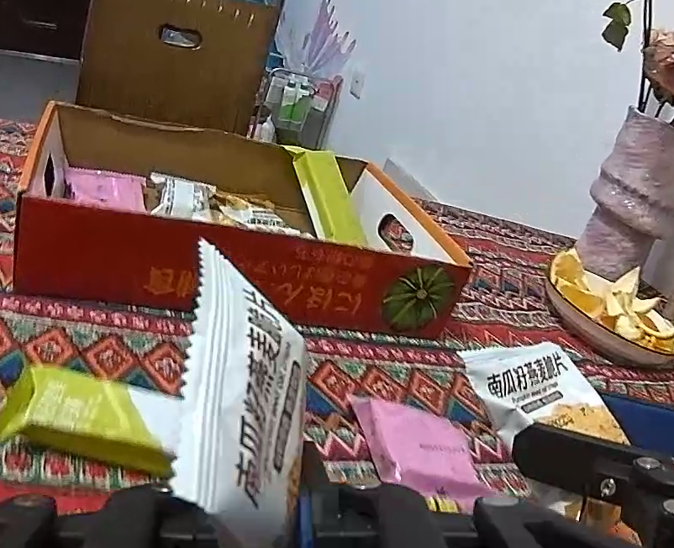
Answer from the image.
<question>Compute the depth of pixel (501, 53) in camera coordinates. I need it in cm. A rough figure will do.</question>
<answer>136 cm</answer>
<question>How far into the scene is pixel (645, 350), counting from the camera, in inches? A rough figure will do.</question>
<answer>23 in</answer>
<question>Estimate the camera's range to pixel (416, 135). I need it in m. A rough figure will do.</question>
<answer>1.66 m</answer>
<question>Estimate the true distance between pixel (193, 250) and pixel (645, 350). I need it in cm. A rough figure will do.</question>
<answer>45 cm</answer>
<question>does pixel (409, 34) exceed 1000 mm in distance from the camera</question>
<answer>yes</answer>
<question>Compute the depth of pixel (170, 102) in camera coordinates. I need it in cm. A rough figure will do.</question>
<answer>123 cm</answer>
